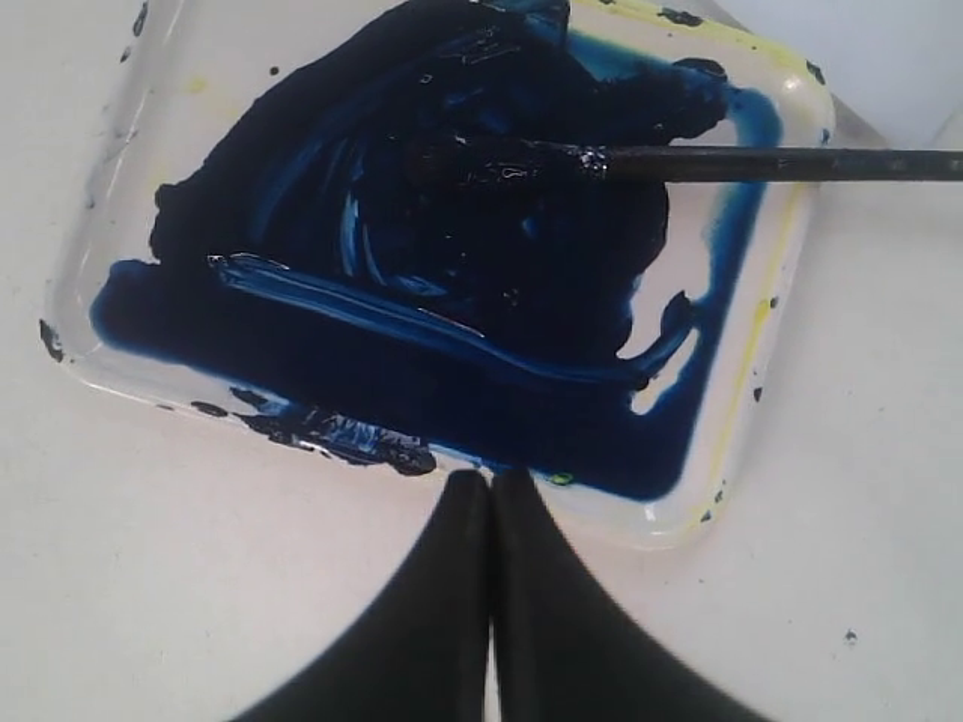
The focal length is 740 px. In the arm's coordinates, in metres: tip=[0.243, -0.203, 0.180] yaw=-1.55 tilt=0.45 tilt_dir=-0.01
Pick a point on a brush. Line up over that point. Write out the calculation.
Brush: at (443, 161)
Going straight down, the gripper lands at: (477, 449)
Error right in the image ≈ -0.014 m
Error up in the image ≈ 0.109 m
Image right, in the arm's axes = (cos(yaw), sin(yaw)) = (cos(-1.55), sin(-1.55)) = (0.021, -1.000)
Image up, in the arm's axes = (-sin(yaw), cos(yaw)) = (1.000, 0.021)
Move = error right × image right + error up × image up = -0.014 × (0.021, -1.000) + 0.109 × (1.000, 0.021) = (0.109, 0.016) m
New position = tip + move = (0.243, -0.203) + (0.109, 0.016) = (0.352, -0.187) m
Length of the move = √(0.109² + 0.016²) = 0.110 m
Lined up before moving (within 0.02 m)? 0.110 ≥ 0.02, so no
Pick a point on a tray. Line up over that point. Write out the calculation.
Tray: at (259, 277)
Going straight down, the gripper lands at: (477, 449)
Error right in the image ≈ -0.083 m
Error up in the image ≈ 0.065 m
Image right, in the arm's axes = (cos(yaw), sin(yaw)) = (cos(-1.55), sin(-1.55)) = (0.021, -1.000)
Image up, in the arm's axes = (-sin(yaw), cos(yaw)) = (1.000, 0.021)
Move = error right × image right + error up × image up = -0.083 × (0.021, -1.000) + 0.065 × (1.000, 0.021) = (0.063, 0.084) m
New position = tip + move = (0.243, -0.203) + (0.063, 0.084) = (0.306, -0.119) m
Length of the move = √(0.063² + 0.084²) = 0.105 m
Lined up before moving (within 0.02 m)? 0.105 ≥ 0.02, so no
